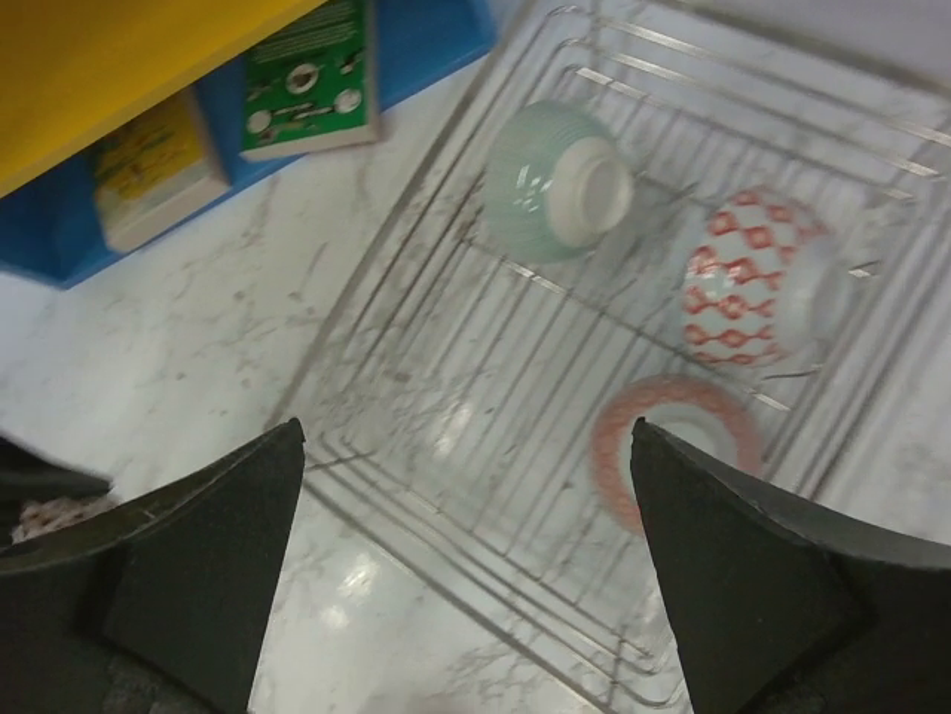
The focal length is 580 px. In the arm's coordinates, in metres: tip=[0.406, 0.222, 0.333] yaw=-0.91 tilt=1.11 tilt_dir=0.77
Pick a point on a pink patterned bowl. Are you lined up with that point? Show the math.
Pink patterned bowl: pixel (767, 283)
Where the gripper would land if lowered straight down: (559, 477)
Error right in the picture: about 0.129 m
Error up in the picture: about 0.099 m
Picture right, in the arm's axes = (cos(yaw), sin(yaw)) = (cos(-0.91), sin(-0.91)) = (0.614, -0.790)
Picture up, in the arm's axes = (-sin(yaw), cos(yaw)) = (0.790, 0.614)
Move = error right * picture right + error up * picture up = 0.129 * (0.614, -0.790) + 0.099 * (0.790, 0.614) = (0.157, -0.041) m
New position = tip + move = (0.406, 0.222) + (0.157, -0.041) = (0.563, 0.181) m
Distance to move = sqrt(0.157^2 + (-0.041)^2) = 0.162 m
Lined up (within 0.02 m)? 0.162 >= 0.02, so no
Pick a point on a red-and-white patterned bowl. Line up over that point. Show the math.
Red-and-white patterned bowl: pixel (694, 409)
Where the gripper would land if lowered straight down: (559, 477)
Error right in the picture: about 0.091 m
Error up in the picture: about 0.038 m
Picture right, in the arm's axes = (cos(yaw), sin(yaw)) = (cos(-0.91), sin(-0.91)) = (0.614, -0.790)
Picture up, in the arm's axes = (-sin(yaw), cos(yaw)) = (0.790, 0.614)
Move = error right * picture right + error up * picture up = 0.091 * (0.614, -0.790) + 0.038 * (0.790, 0.614) = (0.086, -0.049) m
New position = tip + move = (0.406, 0.222) + (0.086, -0.049) = (0.492, 0.173) m
Distance to move = sqrt(0.086^2 + (-0.049)^2) = 0.099 m
Already lined up (within 0.02 m)? 0.099 >= 0.02, so no
